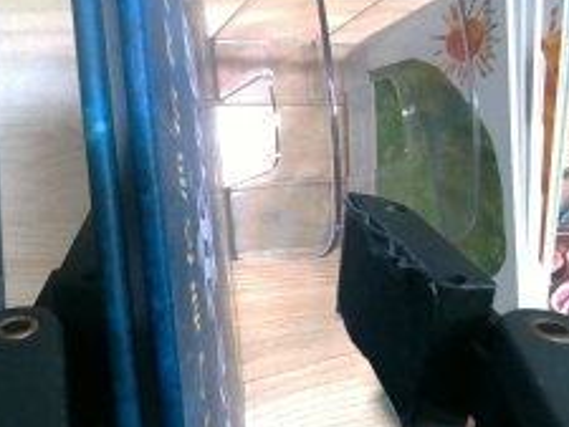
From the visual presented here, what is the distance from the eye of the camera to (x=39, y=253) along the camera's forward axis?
299mm

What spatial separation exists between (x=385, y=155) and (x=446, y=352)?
10.76 inches

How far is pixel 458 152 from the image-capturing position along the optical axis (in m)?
0.289

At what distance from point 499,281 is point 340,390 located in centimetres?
14.9

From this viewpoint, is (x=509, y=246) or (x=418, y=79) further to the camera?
(x=418, y=79)

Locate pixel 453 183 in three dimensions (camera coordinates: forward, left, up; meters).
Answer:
(0.293, -0.083, 0.015)

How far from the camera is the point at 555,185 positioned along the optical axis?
296 mm

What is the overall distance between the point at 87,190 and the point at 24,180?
3.7 centimetres

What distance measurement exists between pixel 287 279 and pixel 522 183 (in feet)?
0.507

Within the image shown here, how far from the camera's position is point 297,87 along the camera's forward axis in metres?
0.386

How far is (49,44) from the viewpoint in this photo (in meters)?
0.308

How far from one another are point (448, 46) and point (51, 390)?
0.281 metres

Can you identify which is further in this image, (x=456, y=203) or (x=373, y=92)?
(x=373, y=92)

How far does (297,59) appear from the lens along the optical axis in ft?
1.271

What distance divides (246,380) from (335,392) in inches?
2.68

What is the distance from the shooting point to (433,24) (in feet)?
0.998

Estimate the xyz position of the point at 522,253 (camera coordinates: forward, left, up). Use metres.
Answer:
(0.282, -0.111, -0.020)

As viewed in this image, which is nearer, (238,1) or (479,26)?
(479,26)

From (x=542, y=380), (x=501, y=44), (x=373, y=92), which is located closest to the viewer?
(x=542, y=380)

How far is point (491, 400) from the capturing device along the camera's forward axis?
7.9 centimetres

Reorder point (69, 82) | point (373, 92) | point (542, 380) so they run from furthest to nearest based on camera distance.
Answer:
point (373, 92) > point (69, 82) > point (542, 380)

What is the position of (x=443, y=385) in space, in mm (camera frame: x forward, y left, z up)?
(84, -23, -25)

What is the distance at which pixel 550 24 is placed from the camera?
12.27 inches
